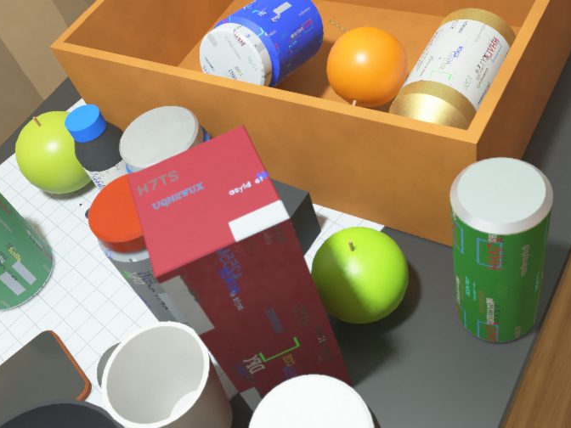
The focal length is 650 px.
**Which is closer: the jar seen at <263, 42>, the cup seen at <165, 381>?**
The cup

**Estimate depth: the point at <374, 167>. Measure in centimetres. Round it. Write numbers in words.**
Forty-six centimetres

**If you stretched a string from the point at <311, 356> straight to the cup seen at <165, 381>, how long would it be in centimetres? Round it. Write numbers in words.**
Eleven centimetres

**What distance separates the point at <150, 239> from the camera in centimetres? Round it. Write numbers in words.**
Thirty centimetres

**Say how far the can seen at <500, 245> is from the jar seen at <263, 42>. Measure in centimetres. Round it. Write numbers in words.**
Twenty-six centimetres

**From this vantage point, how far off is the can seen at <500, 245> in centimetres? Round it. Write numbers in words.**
Thirty-five centimetres

